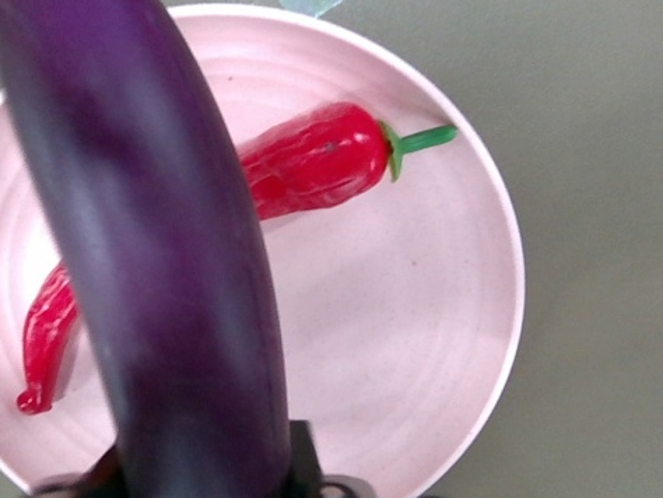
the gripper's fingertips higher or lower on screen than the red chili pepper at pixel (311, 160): Lower.
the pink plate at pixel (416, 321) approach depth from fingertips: 3.4 centimeters.
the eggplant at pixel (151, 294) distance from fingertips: 8.2 centimeters.
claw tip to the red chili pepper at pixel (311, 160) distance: 9.2 centimeters.
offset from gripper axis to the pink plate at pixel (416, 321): 6.9 centimeters to the right, then 3.2 centimeters up.
